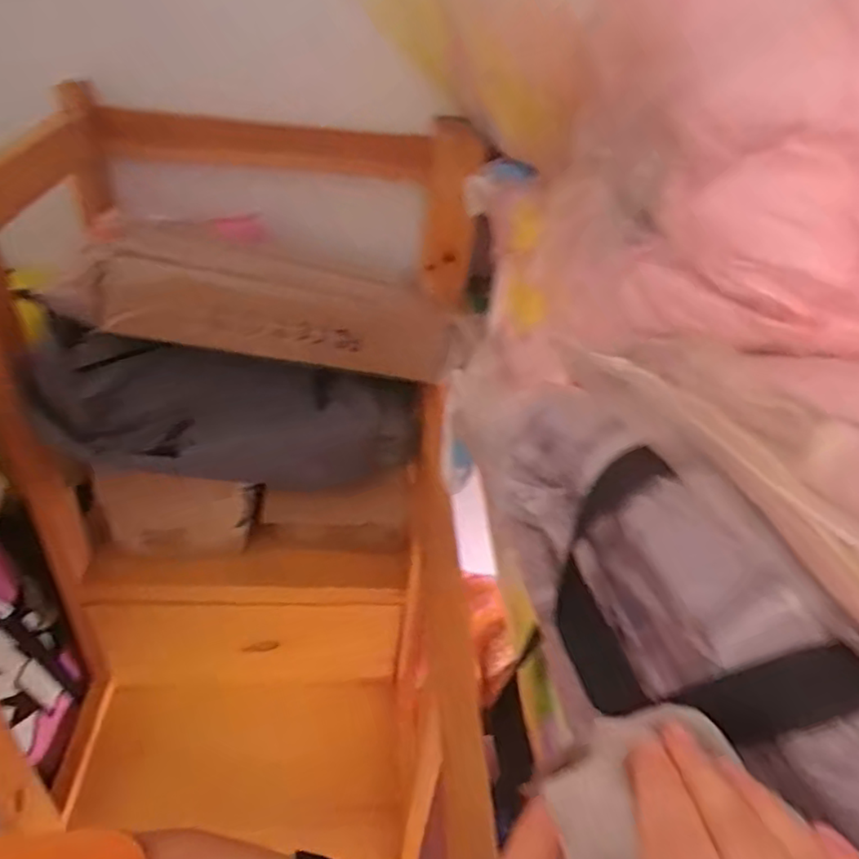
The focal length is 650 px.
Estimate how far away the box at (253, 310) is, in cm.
77.5
